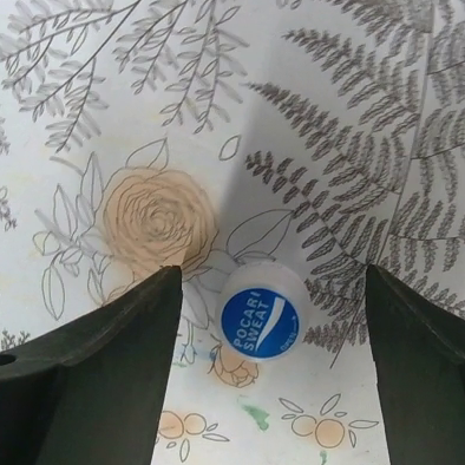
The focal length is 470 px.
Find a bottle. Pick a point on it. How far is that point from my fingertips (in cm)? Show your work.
Where the fingertips would meet: at (272, 277), depth ≈ 14.9 cm
Bottle: at (264, 300), depth ≈ 14.0 cm
Forward = object depth - fingertip depth = 14.0 - 14.9 = -0.9 cm
Right of the fingertips ≈ -0.2 cm
Down from the fingertips ≈ 0.6 cm
Distance = √(forward² + right² + down²) = √((-0.9)² + (-0.2)² + 0.6²) = 1.1 cm
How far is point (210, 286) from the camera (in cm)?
15.9
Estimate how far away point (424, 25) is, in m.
0.130
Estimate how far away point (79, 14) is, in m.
0.138
